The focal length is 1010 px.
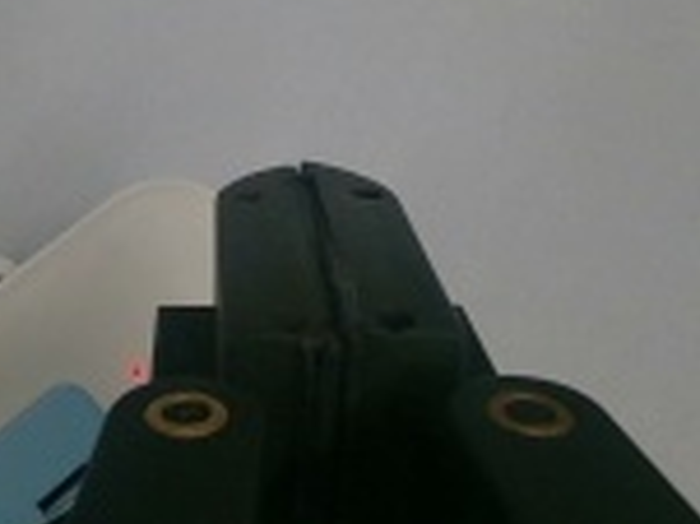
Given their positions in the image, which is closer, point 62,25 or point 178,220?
point 178,220

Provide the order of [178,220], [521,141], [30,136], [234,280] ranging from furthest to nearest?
[521,141]
[30,136]
[178,220]
[234,280]

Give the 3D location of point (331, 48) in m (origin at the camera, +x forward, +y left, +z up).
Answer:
(0.182, 0.004, 0.039)

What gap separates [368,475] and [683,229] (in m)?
0.13

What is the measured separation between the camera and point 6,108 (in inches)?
6.37

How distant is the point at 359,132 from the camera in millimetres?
179

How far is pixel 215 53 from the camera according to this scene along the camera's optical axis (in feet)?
0.57

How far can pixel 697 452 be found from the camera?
18.0 cm

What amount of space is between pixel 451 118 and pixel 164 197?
6.8 centimetres

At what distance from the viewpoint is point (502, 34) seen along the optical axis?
193 millimetres

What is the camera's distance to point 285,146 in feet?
0.57

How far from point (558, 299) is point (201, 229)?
0.236 ft

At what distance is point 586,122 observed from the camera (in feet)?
0.63

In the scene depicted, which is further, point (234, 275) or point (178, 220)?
point (178, 220)

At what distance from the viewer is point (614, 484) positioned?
0.07 meters

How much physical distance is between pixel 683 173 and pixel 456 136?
0.04 metres

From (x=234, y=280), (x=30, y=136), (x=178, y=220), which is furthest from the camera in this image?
(x=30, y=136)

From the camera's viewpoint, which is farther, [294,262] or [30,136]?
[30,136]

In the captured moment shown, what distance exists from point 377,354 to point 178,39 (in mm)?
110

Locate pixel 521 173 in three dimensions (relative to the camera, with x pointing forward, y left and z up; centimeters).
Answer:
(18.5, -3.0, 1.6)

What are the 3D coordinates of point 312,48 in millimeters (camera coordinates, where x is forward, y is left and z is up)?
(181, 7, 39)

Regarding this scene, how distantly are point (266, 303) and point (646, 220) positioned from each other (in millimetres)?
124

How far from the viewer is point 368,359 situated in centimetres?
7.9
